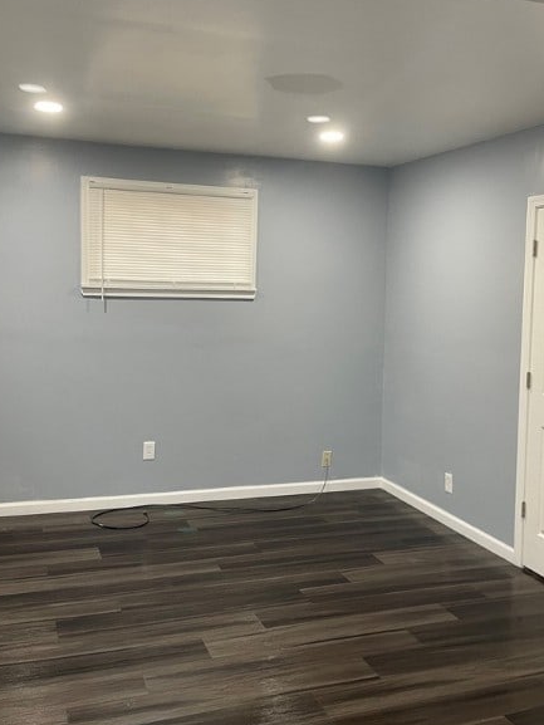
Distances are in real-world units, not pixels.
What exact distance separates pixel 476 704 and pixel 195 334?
9.66 ft

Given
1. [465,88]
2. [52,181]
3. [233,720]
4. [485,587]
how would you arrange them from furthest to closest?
1. [52,181]
2. [485,587]
3. [465,88]
4. [233,720]

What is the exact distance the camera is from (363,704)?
8.73 feet

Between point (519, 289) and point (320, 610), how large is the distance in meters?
2.05

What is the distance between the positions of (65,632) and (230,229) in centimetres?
282

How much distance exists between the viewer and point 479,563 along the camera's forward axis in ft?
13.5

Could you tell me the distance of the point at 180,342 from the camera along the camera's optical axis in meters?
4.87

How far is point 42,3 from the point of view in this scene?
228 centimetres

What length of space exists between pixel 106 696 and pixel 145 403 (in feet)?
7.79

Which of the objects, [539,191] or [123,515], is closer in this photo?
[539,191]

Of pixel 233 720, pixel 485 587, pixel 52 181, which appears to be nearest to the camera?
pixel 233 720

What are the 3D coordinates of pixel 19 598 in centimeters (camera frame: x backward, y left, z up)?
(-346, 121, -113)

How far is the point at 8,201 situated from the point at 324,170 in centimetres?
219

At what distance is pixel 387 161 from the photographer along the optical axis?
198 inches

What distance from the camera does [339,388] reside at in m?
5.30

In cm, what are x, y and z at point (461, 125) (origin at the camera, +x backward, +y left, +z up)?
(-386, -104, 130)

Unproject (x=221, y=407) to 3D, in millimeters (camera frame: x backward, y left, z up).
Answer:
(-5006, 353, -315)

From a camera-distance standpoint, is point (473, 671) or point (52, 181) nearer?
point (473, 671)

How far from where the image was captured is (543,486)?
387cm

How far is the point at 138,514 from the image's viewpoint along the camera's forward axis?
15.6 feet

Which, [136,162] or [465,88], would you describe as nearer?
[465,88]

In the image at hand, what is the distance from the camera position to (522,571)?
400 cm

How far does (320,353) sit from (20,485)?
88.5 inches
